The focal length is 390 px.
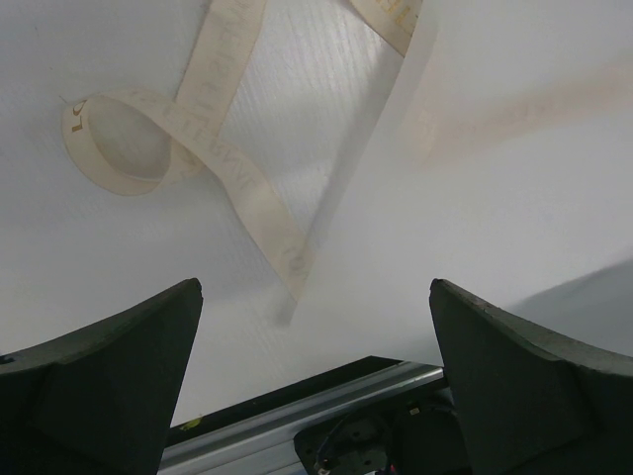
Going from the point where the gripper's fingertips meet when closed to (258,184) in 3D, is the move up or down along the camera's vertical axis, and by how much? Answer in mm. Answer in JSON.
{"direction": "up", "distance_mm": 50}

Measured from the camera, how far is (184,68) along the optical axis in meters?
0.186

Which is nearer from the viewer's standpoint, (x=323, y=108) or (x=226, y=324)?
(x=323, y=108)

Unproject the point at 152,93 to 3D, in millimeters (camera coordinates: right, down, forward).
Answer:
(-80, -72, 185)

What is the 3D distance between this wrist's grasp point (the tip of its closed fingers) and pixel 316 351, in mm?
144

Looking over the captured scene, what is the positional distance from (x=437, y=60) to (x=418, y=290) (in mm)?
146

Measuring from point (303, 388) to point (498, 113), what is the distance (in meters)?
0.232

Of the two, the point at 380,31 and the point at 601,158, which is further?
the point at 601,158

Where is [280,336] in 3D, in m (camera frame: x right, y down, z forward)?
(-0.027, 0.064, 0.268)

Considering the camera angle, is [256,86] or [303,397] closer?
[256,86]

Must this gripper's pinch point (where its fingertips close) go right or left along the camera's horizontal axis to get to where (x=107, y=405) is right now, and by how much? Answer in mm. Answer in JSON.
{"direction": "left", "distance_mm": 45}

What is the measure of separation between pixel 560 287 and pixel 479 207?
110mm

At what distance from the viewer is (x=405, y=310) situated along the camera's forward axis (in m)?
0.277

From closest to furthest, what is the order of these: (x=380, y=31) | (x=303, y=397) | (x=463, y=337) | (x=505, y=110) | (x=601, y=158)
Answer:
(x=463, y=337)
(x=380, y=31)
(x=505, y=110)
(x=601, y=158)
(x=303, y=397)

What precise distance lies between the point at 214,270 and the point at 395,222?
0.116 m

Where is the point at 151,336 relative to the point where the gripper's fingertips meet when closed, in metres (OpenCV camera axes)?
(-0.044, 0.008, -0.044)

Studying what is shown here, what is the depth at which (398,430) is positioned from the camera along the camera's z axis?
0.304m

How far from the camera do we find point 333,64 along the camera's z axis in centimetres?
19.7

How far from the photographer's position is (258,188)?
0.215 meters

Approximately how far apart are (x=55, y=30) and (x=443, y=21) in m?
0.183

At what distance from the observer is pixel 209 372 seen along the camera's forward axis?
271mm

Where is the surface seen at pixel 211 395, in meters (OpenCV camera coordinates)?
(-0.078, 0.110, 0.281)

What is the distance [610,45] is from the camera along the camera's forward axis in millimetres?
216

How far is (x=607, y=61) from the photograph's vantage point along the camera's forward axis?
0.724 feet

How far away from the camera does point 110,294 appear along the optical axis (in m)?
0.231

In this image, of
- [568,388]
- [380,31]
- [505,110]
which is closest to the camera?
[568,388]

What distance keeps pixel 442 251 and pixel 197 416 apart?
215 millimetres
